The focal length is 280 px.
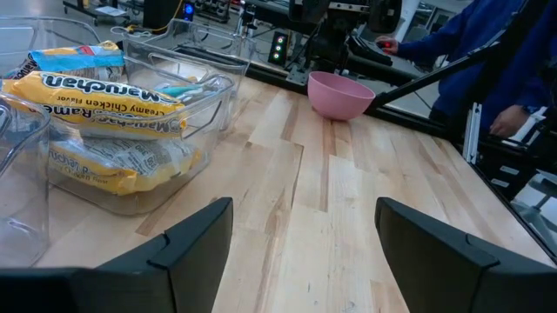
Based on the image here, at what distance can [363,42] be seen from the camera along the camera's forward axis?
1203 mm

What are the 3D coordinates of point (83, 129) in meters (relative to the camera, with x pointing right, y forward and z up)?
(-0.159, 0.225, 0.024)

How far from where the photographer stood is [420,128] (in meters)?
0.713

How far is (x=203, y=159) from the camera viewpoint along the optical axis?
1.173 feet

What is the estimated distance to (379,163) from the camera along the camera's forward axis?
0.488 meters

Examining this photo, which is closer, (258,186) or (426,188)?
(258,186)

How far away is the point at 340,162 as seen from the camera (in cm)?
45.6

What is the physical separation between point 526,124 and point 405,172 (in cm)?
51.2

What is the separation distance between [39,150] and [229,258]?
15.7 cm

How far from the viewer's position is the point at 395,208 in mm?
93

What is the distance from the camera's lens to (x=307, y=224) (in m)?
0.310

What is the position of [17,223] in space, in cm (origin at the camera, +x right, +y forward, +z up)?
(-19.5, 20.6, -4.7)

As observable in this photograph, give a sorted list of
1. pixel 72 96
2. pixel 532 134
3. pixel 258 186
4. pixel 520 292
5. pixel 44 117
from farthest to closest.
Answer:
1. pixel 532 134
2. pixel 258 186
3. pixel 72 96
4. pixel 44 117
5. pixel 520 292

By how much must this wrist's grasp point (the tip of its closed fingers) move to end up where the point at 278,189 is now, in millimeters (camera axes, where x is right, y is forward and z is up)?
(-14, 239, -19)

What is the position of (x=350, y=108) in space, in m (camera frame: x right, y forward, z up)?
(0.140, 0.570, 0.103)

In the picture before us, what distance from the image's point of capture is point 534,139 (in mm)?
725

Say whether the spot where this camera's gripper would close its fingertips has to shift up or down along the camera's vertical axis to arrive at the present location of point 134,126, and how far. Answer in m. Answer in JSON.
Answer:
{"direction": "up", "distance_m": 0.047}

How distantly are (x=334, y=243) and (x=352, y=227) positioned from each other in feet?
0.135

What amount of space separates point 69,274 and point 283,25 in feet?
3.955

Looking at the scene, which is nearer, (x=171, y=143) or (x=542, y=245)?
(x=171, y=143)

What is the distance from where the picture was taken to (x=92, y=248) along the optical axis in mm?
219

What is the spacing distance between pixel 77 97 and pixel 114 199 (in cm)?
9.2

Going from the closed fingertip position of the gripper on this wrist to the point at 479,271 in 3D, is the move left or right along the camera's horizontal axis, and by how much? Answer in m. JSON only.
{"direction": "right", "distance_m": 0.032}

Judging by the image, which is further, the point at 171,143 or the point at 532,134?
the point at 532,134

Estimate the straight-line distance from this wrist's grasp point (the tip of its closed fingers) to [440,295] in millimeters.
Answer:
52

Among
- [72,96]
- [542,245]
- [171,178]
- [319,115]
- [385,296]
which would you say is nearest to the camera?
[72,96]

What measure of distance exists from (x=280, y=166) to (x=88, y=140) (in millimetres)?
229
